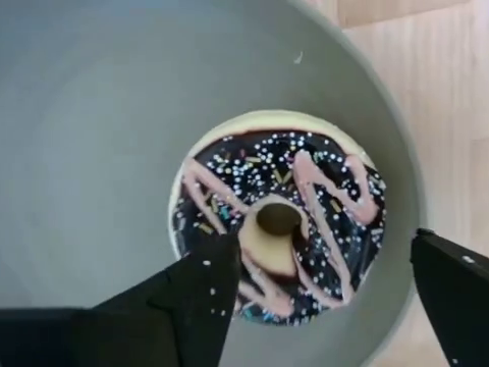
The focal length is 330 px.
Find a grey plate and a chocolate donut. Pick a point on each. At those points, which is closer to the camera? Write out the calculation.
Grey plate: at (105, 77), depth: about 12.6 cm
Chocolate donut: at (279, 184), depth: about 10.5 cm
Comparison: 10.5 < 12.6
Answer: chocolate donut
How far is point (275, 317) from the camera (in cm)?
11.9
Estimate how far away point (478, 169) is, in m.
0.14
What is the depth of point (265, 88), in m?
0.13
